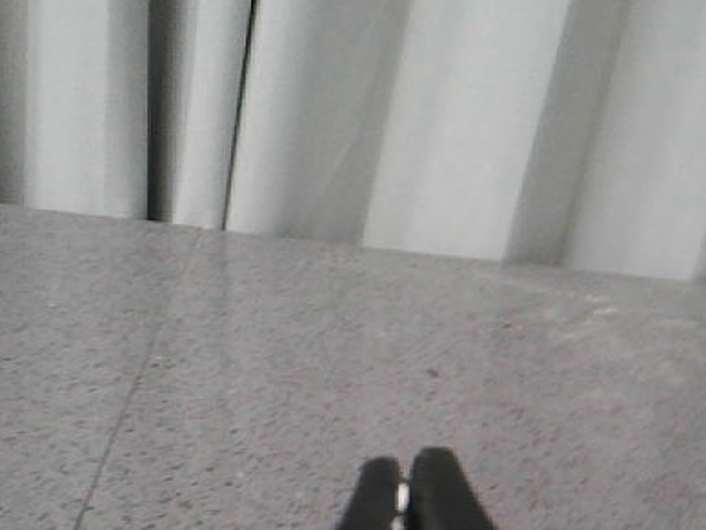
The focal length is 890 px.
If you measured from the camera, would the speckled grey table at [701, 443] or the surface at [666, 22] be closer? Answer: The speckled grey table at [701, 443].
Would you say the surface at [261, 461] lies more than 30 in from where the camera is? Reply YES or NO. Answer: NO.
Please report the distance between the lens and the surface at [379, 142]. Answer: 0.739 m.
